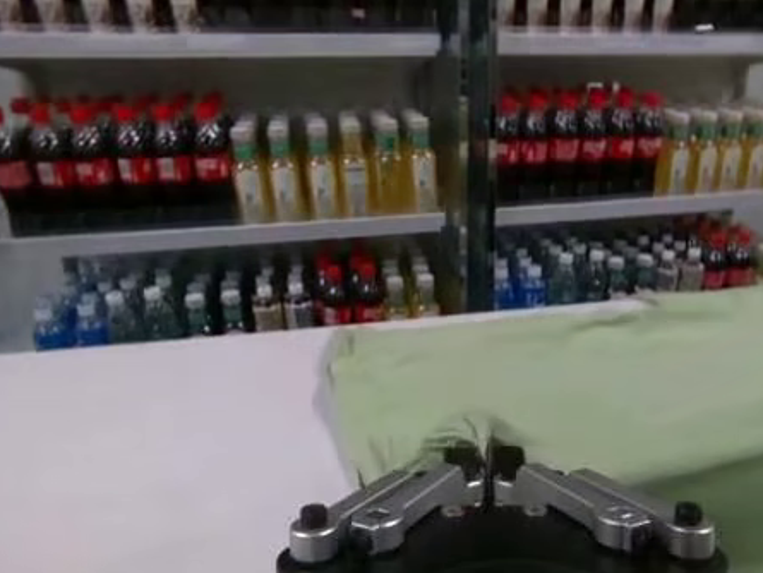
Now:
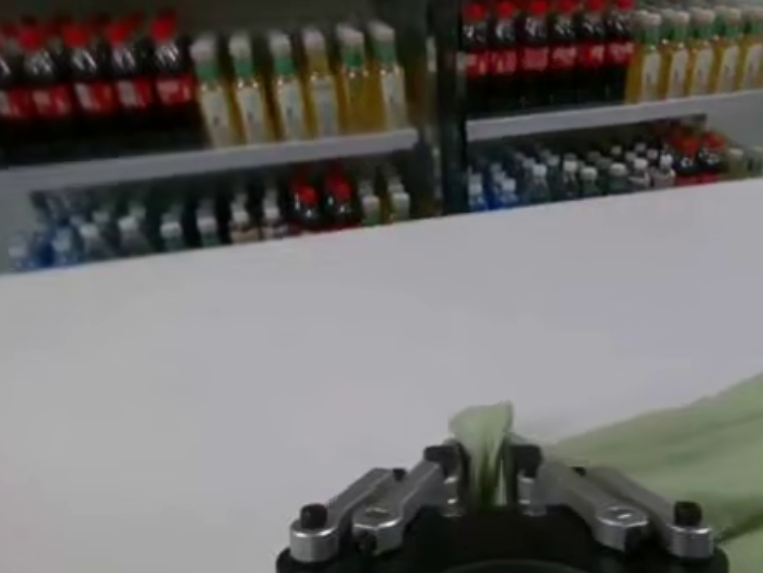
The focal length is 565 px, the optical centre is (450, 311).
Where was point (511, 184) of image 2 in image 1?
[537, 270]
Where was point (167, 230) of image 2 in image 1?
[191, 301]
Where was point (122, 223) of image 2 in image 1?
[147, 292]
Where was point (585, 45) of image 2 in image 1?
[614, 139]
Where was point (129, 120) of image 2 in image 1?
[165, 194]
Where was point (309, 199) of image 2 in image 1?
[334, 277]
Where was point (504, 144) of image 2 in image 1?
[532, 231]
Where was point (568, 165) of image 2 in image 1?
[595, 254]
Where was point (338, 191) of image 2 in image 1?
[363, 269]
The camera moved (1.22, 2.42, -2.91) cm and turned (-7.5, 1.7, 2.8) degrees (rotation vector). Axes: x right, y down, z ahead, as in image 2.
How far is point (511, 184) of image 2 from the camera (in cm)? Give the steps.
Same point in image 1: (537, 270)
Lens distortion: small
Corrected for the turn = (537, 270) rotated by (7.5, -1.7, -2.8) degrees = (517, 191)
Shift in y = 191 - 184 = 7 px, too small to triangulate
Estimated depth ≈ 136.9 cm
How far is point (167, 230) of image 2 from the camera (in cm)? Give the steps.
Same point in image 1: (191, 301)
Lens distortion: small
Corrected for the turn = (191, 301) rotated by (7.5, -1.7, -2.8) degrees = (166, 239)
Shift in y = 239 - 230 = 9 px, too small to triangulate
Estimated depth ≈ 118.3 cm
